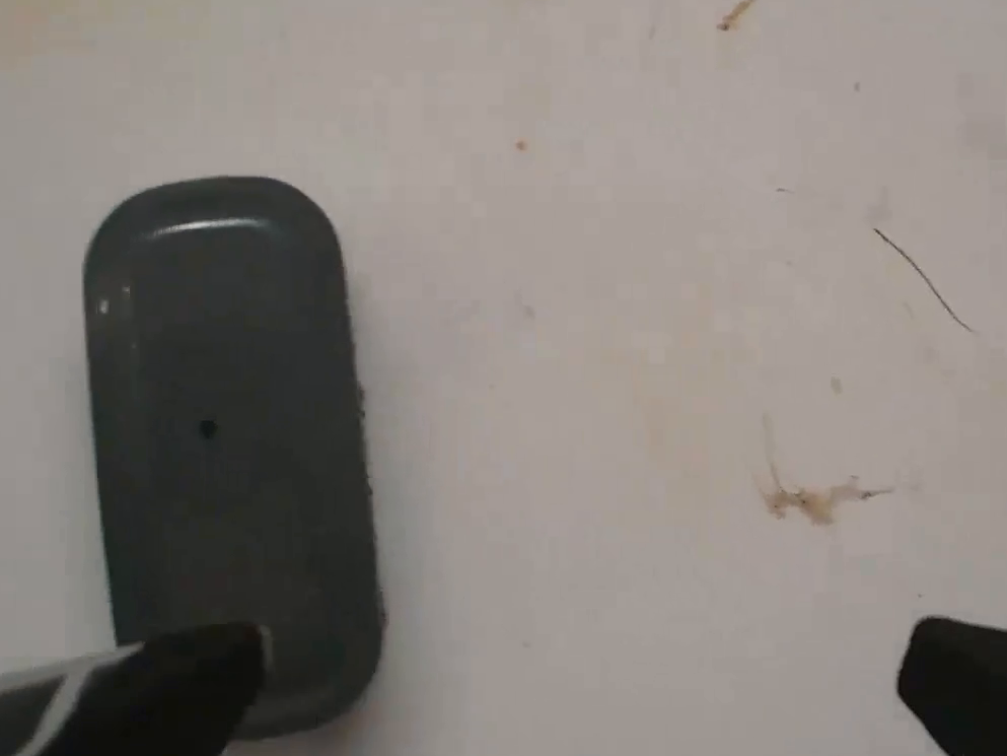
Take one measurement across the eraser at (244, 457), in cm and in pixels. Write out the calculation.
Real size ≈ 6.3 cm
Endpoints: (96, 472), (367, 445)
Size in pixels = √((367 - 96)² + (472 - 445)²) = 272 px
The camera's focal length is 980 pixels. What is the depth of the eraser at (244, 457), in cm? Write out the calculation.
Distance from the camera = focal length · real size / size in pixels = 980 · 6.3 / 272 = 22.7 cm
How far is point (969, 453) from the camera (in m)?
0.269
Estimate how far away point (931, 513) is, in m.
0.267
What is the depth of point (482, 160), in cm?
26.3
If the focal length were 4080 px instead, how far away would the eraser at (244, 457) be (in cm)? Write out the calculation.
Distance from the camera = focal length · real size / size in pixels = 4080 · 6.3 / 272 = 94.5 cm
